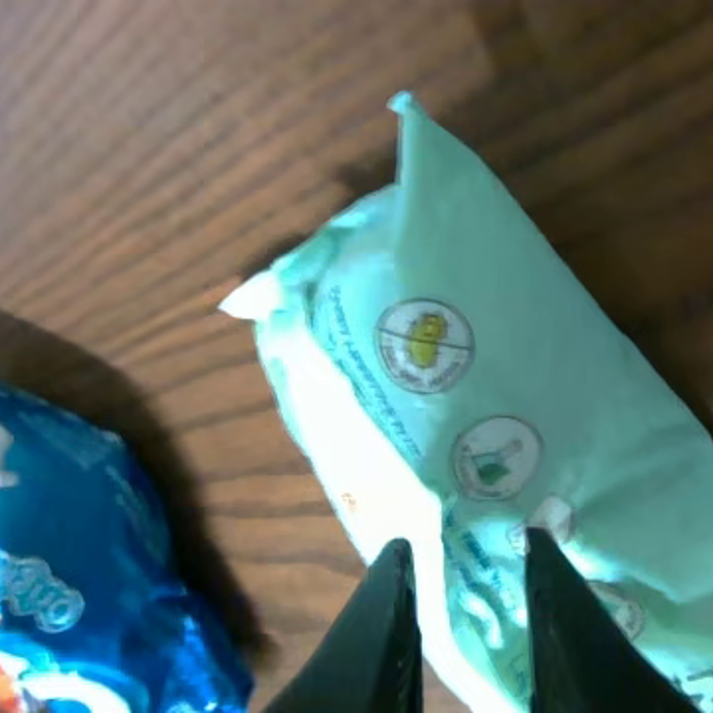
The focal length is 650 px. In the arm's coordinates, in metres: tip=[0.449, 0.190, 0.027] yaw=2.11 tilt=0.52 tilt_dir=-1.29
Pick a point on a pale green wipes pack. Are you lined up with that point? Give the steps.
Pale green wipes pack: pixel (486, 418)
Where the gripper would land: (482, 553)
Error right in the picture: about -0.001 m
Error up in the picture: about 0.022 m
Picture right, in the arm's axes = (cos(yaw), sin(yaw)) = (cos(2.11), sin(2.11)) = (-0.513, 0.858)
Picture up, in the arm's axes = (-sin(yaw), cos(yaw)) = (-0.858, -0.513)
Move = error right * picture right + error up * picture up = -0.001 * (-0.513, 0.858) + 0.022 * (-0.858, -0.513) = (-0.018, -0.012) m
Target = tip + move = (0.449, 0.190) + (-0.018, -0.012) = (0.431, 0.178) m
Distance to move = sqrt((-0.018)^2 + (-0.012)^2) = 0.022 m
Lined up (within 0.02 m)? 0.022 >= 0.02, so no
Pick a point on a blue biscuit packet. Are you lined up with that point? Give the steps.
Blue biscuit packet: pixel (28, 537)
Where the gripper would land: (482, 553)
Error right in the picture: about -0.115 m
Error up in the picture: about -0.027 m (measured parallel to the ground, though from here the point appears above the landing spot)
Picture right, in the arm's axes = (cos(yaw), sin(yaw)) = (cos(2.11), sin(2.11)) = (-0.513, 0.858)
Picture up, in the arm's axes = (-sin(yaw), cos(yaw)) = (-0.858, -0.513)
Move = error right * picture right + error up * picture up = -0.115 * (-0.513, 0.858) + (-0.027) * (-0.858, -0.513) = (0.082, -0.085) m
Target = tip + move = (0.449, 0.190) + (0.082, -0.085) = (0.531, 0.105) m
Distance to move = sqrt(0.082^2 + (-0.085)^2) = 0.118 m
Lined up (within 0.02 m)? 0.118 >= 0.02, so no
